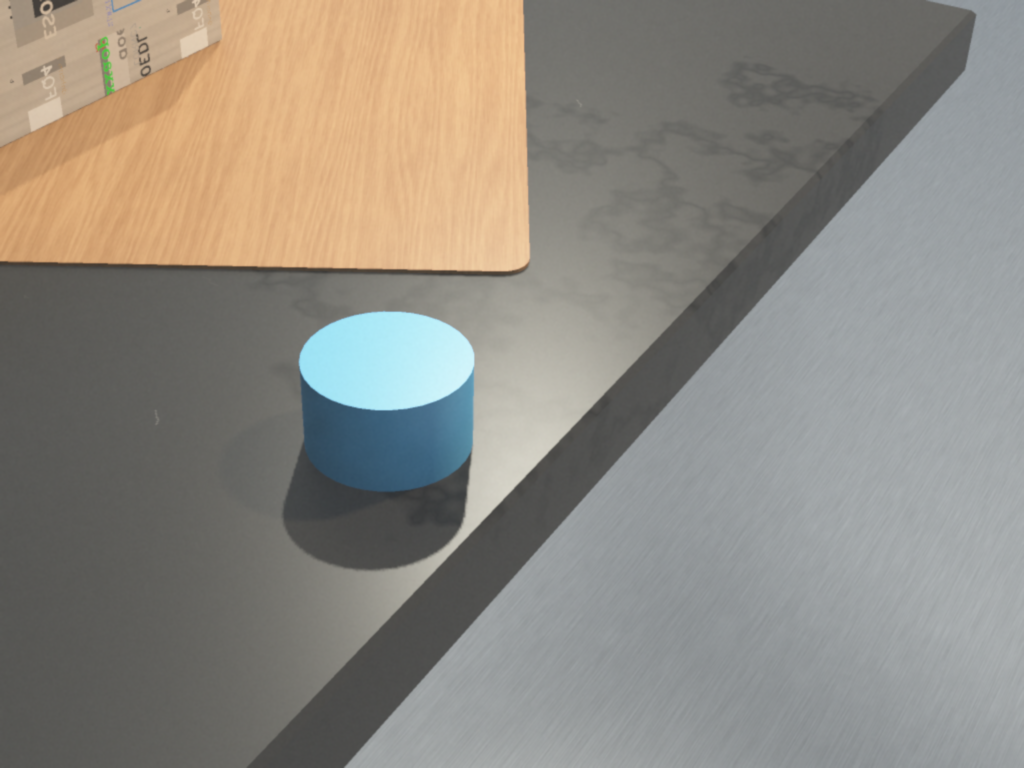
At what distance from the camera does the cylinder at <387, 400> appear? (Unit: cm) 37.1
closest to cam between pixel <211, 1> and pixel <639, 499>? pixel <211, 1>
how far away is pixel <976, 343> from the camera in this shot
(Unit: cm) 178.3
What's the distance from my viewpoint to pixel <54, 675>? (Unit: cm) 32.9
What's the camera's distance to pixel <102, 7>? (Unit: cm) 54.1
